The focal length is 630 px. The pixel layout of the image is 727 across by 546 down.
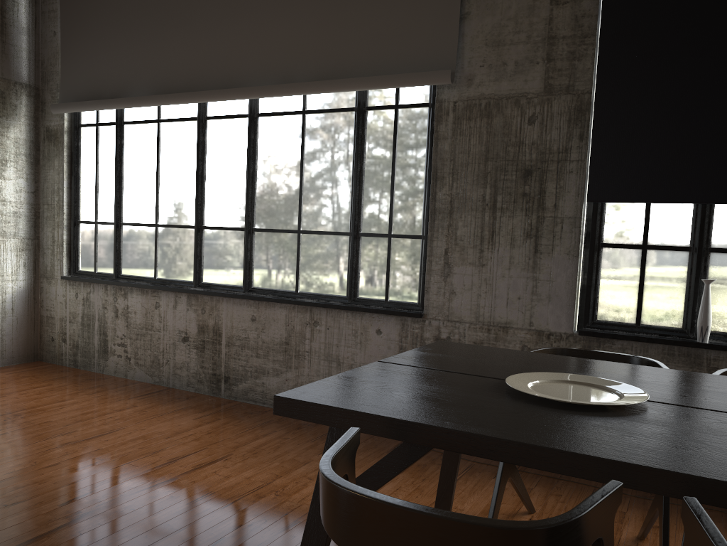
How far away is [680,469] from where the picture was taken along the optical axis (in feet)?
5.34

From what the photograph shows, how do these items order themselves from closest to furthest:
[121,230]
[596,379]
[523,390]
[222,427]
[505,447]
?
[505,447] → [523,390] → [596,379] → [222,427] → [121,230]

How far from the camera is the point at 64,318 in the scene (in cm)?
694

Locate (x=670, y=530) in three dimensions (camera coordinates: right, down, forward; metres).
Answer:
(1.74, 1.34, 3.56)

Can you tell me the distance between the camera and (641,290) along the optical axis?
430 cm

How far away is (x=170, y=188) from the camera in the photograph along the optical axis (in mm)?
6262

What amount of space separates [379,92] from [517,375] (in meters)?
3.25

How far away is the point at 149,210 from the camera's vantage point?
6.41m

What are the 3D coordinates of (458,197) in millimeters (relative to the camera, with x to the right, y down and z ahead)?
(724, -728, 4774)

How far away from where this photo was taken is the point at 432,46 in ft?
15.6

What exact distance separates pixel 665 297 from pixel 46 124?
253 inches

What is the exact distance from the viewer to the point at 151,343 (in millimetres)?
6346

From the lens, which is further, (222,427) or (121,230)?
(121,230)

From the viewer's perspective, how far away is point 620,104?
423 cm

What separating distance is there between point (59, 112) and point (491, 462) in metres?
5.57

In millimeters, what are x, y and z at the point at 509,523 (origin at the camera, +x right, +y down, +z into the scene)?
(299, 472, 1291)

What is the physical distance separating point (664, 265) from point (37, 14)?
6763 mm

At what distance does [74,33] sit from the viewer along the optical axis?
658cm

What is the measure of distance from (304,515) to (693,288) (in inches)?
113

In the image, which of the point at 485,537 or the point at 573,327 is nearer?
the point at 485,537

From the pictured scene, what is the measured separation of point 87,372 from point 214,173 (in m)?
2.62

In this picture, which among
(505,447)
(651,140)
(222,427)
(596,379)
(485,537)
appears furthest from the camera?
(222,427)
